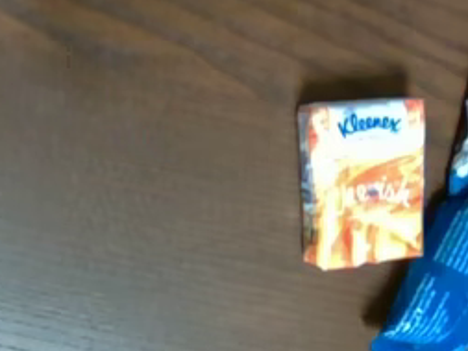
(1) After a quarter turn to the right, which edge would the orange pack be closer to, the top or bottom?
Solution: Bottom.
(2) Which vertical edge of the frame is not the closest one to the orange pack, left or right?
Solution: Left.
